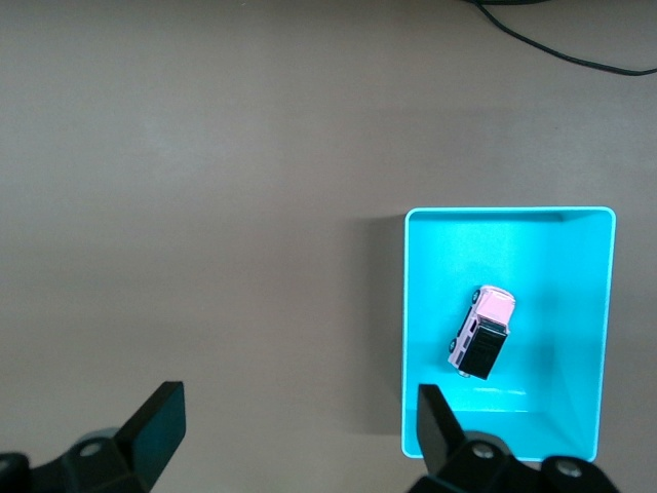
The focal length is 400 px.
Between the pink jeep toy and the teal bin located at (548, 256), which is tinier in actual size?

The pink jeep toy.

To get the teal bin located at (548, 256) to the pink jeep toy, which way does it have to go in the frame: down or up?

Down.

